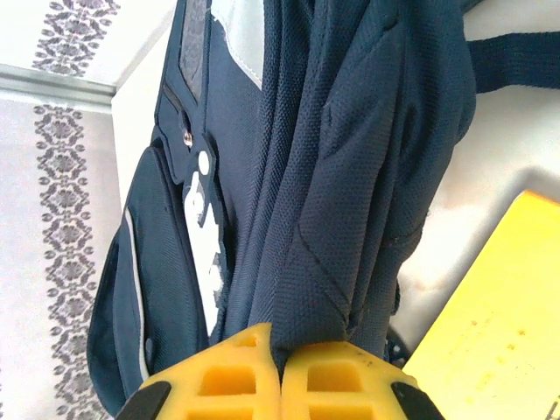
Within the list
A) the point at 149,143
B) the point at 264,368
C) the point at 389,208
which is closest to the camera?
the point at 264,368

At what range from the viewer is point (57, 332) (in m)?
0.53

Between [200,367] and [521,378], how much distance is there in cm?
15.3

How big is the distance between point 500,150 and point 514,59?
0.04 meters

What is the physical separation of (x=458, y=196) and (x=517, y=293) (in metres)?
0.06

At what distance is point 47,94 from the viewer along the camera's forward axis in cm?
54.9

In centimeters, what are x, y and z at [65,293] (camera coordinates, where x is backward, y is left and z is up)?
(-54.0, 34.1, -12.6)

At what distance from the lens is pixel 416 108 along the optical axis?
0.09 meters

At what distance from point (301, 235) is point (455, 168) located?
0.460 ft

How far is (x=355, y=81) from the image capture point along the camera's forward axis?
0.08 m

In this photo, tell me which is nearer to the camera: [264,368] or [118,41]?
[264,368]

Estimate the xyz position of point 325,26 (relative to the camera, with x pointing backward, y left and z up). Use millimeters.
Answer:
(-84, -11, 46)

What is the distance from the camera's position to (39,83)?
0.54m

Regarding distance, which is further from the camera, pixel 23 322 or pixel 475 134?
pixel 23 322

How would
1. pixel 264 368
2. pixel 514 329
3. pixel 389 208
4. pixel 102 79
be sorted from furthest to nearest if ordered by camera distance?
1. pixel 102 79
2. pixel 514 329
3. pixel 389 208
4. pixel 264 368

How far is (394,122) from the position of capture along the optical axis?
84 millimetres

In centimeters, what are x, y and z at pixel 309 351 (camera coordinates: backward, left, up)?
(-7.4, -0.6, -3.0)

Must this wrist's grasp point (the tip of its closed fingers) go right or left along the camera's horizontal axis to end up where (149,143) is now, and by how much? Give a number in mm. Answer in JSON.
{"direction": "left", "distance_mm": 180}

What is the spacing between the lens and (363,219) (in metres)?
0.08

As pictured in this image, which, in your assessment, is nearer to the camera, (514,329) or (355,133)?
(355,133)

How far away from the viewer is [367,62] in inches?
3.03

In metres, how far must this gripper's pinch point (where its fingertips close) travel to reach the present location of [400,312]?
0.14

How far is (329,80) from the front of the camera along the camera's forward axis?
0.09 meters

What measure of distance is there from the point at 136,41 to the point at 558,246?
21.44 inches

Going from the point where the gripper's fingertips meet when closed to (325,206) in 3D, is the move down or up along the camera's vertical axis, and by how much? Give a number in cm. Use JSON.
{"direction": "up", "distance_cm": 3.7}

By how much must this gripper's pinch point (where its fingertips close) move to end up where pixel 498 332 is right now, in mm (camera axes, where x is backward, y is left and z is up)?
(-63, -100, -19)
